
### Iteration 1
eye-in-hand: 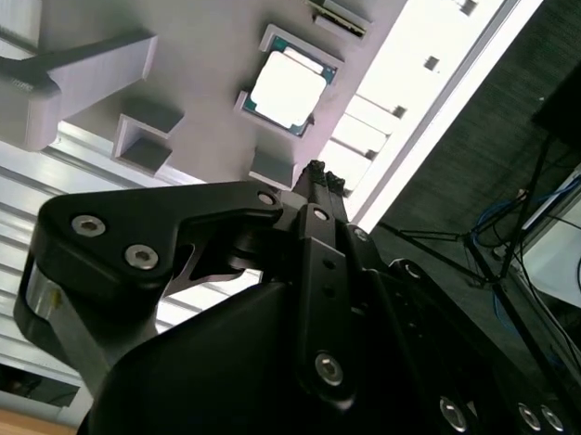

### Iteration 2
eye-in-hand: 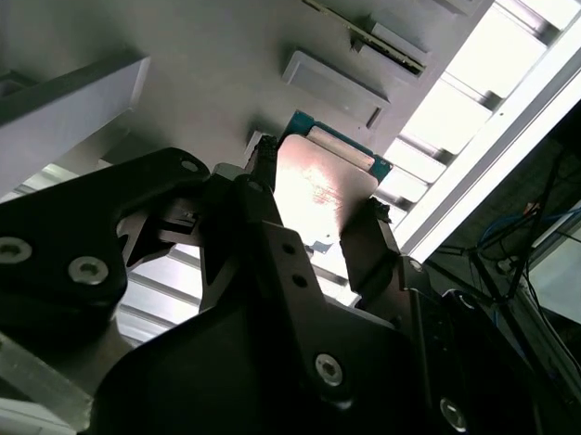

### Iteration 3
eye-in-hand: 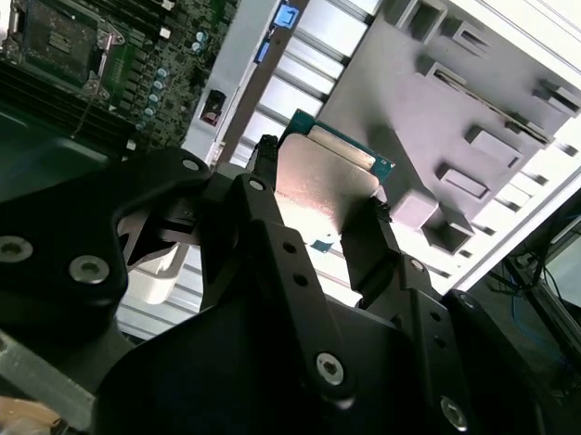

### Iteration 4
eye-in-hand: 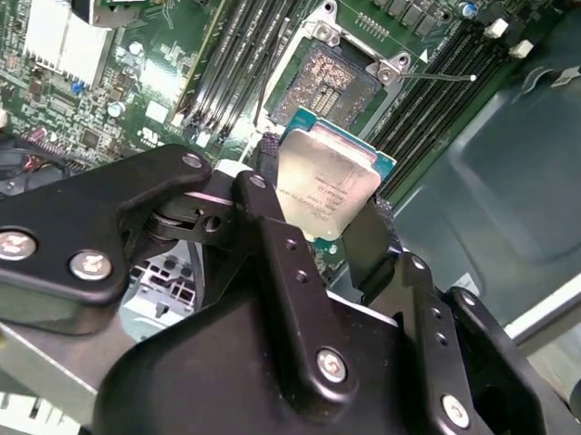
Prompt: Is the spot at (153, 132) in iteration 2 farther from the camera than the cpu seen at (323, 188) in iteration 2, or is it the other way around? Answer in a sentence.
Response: From the camera's viewpoint, the farther of the spot at (153, 132) in iteration 2 and the cpu seen at (323, 188) in iteration 2 is the spot at (153, 132) in iteration 2.

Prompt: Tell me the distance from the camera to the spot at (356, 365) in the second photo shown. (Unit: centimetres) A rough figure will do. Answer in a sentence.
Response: The spot at (356, 365) in the second photo shown has a depth from the camera of 7cm.

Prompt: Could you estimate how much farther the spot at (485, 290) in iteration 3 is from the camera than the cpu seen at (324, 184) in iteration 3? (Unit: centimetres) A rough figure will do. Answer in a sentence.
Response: The distance from the camera to the spot at (485, 290) in iteration 3 exceeds that to the cpu seen at (324, 184) in iteration 3 by 144cm.

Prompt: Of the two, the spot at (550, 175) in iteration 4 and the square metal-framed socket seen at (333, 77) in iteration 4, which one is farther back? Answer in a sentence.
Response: Out of the spot at (550, 175) in iteration 4 and the square metal-framed socket seen at (333, 77) in iteration 4, the one further from the camera is the square metal-framed socket seen at (333, 77) in iteration 4.

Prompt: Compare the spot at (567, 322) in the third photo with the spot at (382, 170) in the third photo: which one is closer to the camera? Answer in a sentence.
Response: Looking at the spot at (567, 322) in the third photo and the spot at (382, 170) in the third photo, the camera sits closer to the spot at (382, 170) in the third photo.

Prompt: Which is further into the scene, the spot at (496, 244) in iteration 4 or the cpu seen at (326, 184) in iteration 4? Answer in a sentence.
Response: Of the spot at (496, 244) in iteration 4 and the cpu seen at (326, 184) in iteration 4, the one farther from the camera is the spot at (496, 244) in iteration 4.

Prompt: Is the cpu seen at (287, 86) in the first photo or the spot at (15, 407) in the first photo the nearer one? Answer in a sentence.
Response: For the cpu seen at (287, 86) in the first photo versus the spot at (15, 407) in the first photo, closer to the camera is the cpu seen at (287, 86) in the first photo.

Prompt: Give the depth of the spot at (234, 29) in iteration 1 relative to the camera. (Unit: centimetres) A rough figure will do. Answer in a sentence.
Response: The camera sees the spot at (234, 29) in iteration 1 at a depth of 25cm.

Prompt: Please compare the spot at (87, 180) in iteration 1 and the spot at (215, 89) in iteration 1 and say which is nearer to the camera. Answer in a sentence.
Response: Of the spot at (87, 180) in iteration 1 and the spot at (215, 89) in iteration 1, the shallower in depth is the spot at (215, 89) in iteration 1.

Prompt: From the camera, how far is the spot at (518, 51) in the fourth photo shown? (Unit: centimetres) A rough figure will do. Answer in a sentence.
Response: From where the picture was taken, the spot at (518, 51) in the fourth photo shown is about 21cm away.

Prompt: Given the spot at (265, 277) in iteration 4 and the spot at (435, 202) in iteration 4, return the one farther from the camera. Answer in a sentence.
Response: Comparing the spot at (435, 202) in iteration 4 and the spot at (265, 277) in iteration 4, the more distant object is the spot at (435, 202) in iteration 4.

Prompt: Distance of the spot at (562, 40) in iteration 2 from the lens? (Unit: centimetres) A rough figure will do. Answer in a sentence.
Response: From the lens, the spot at (562, 40) in iteration 2 is about 19cm away.

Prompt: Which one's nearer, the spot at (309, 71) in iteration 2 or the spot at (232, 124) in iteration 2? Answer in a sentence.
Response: From the camera's viewpoint, the closer of the spot at (309, 71) in iteration 2 and the spot at (232, 124) in iteration 2 is the spot at (309, 71) in iteration 2.

